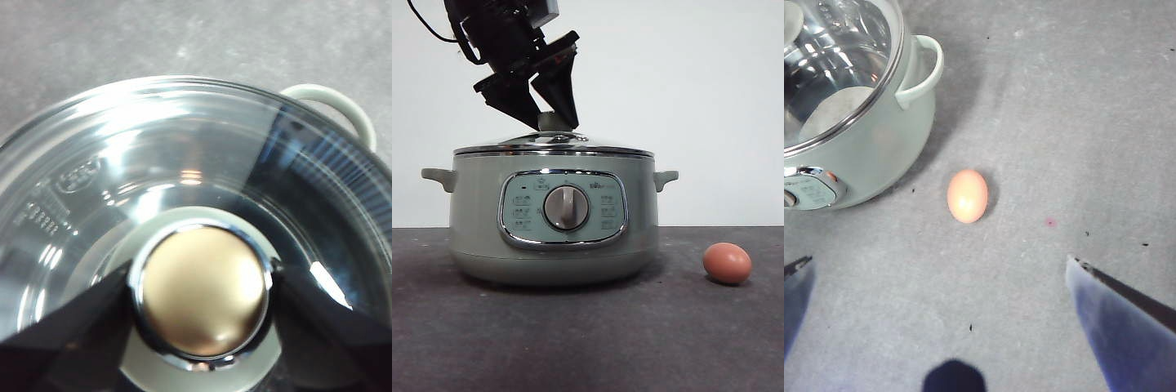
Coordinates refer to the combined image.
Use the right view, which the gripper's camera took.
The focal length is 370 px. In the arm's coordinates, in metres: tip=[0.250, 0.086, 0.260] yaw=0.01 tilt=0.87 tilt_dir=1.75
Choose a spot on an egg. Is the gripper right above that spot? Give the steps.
Egg: at (967, 197)
Where the gripper would land: (995, 341)
Offset right in the picture ≈ -0.019 m
Offset up in the picture ≈ 0.130 m
Picture right, in the arm's axes = (cos(yaw), sin(yaw)) = (cos(0.01), sin(0.01)) = (1.000, 0.010)
Picture up, in the arm's axes = (-sin(yaw), cos(yaw)) = (-0.010, 1.000)
Move = offset right × picture right + offset up × picture up = -0.019 × (1.000, 0.010) + 0.130 × (-0.010, 1.000) = (-0.020, 0.130) m
New position = tip + move = (0.250, 0.086) + (-0.020, 0.130) = (0.230, 0.216) m
Distance to move = √((-0.020)² + 0.130²) = 0.132 m
Lined up (within 0.02 m)? 0.132 ≥ 0.02, so no
